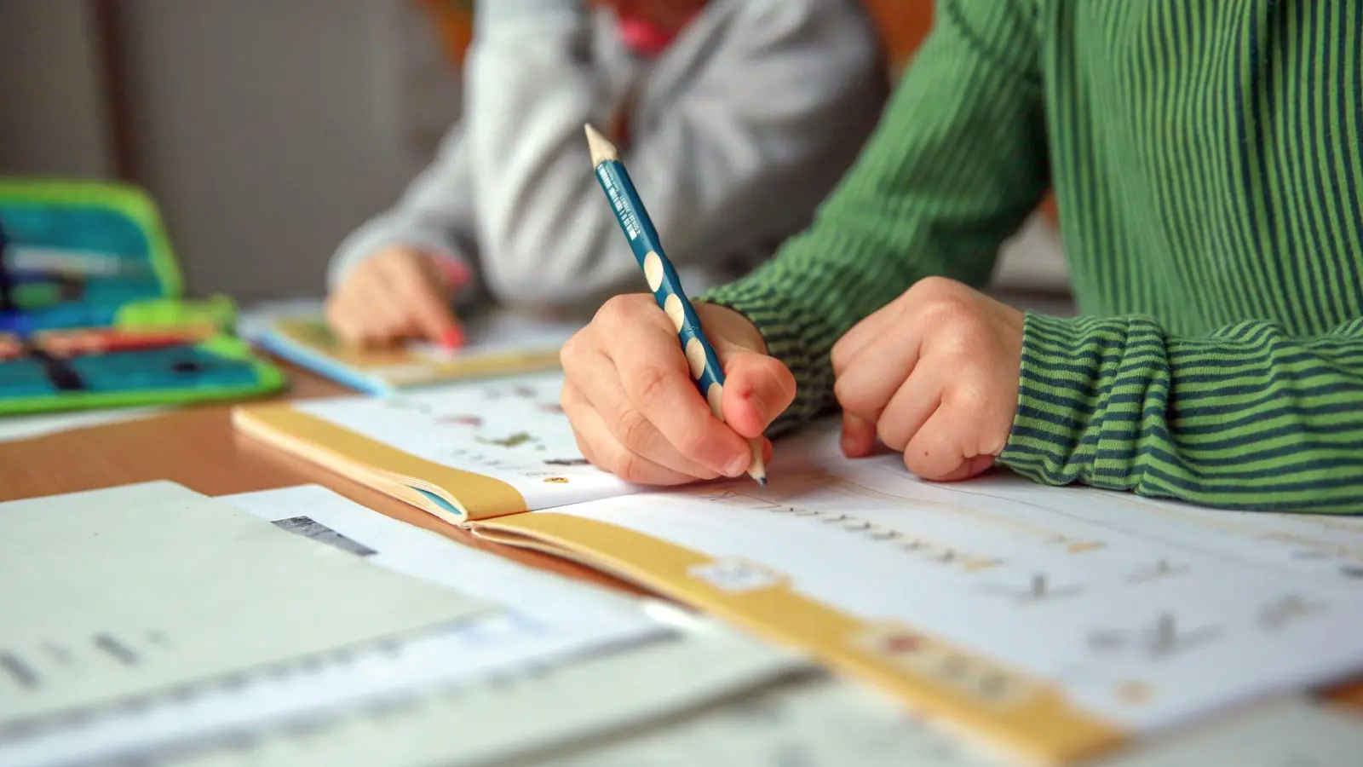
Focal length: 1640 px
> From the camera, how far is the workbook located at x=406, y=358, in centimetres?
101.1
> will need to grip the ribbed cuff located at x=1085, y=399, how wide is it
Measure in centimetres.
7.0
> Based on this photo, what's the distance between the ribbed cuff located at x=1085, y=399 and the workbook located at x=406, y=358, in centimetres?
49.6
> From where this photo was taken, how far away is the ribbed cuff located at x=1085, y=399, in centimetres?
64.0
